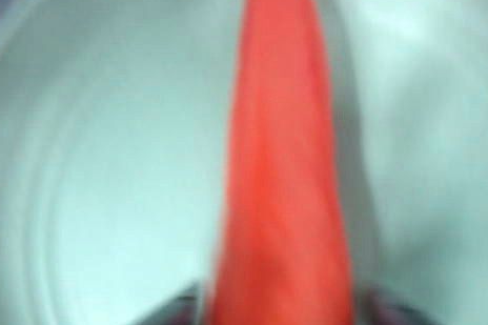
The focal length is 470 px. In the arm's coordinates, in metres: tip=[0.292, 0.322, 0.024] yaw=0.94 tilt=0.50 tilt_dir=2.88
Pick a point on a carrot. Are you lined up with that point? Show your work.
Carrot: at (278, 214)
Going straight down, the gripper lands at: (285, 294)
Offset right in the image ≈ 0.003 m
Offset up in the image ≈ 0.021 m
Image right, in the arm's axes = (cos(yaw), sin(yaw)) = (cos(0.94), sin(0.94)) = (0.590, 0.808)
Image up, in the arm's axes = (-sin(yaw), cos(yaw)) = (-0.808, 0.590)
Move = offset right * image right + offset up * image up = 0.003 * (0.590, 0.808) + 0.021 * (-0.808, 0.590) = (-0.015, 0.015) m
New position = tip + move = (0.292, 0.322) + (-0.015, 0.015) = (0.277, 0.337) m
Length of the move = sqrt((-0.015)^2 + 0.015^2) = 0.021 m
Lined up (within 0.02 m)? 0.021 >= 0.02, so no
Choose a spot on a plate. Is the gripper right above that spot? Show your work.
Plate: at (67, 162)
Going straight down, the gripper lands at: (285, 294)
Offset right in the image ≈ -0.079 m
Offset up in the image ≈ 0.042 m
Image right, in the arm's axes = (cos(yaw), sin(yaw)) = (cos(0.94), sin(0.94)) = (0.590, 0.808)
Image up, in the arm's axes = (-sin(yaw), cos(yaw)) = (-0.808, 0.590)
Move = offset right * image right + offset up * image up = -0.079 * (0.590, 0.808) + 0.042 * (-0.808, 0.590) = (-0.081, -0.039) m
New position = tip + move = (0.292, 0.322) + (-0.081, -0.039) = (0.211, 0.283) m
Length of the move = sqrt((-0.081)^2 + (-0.039)^2) = 0.090 m
Lined up (within 0.02 m)? 0.090 >= 0.02, so no
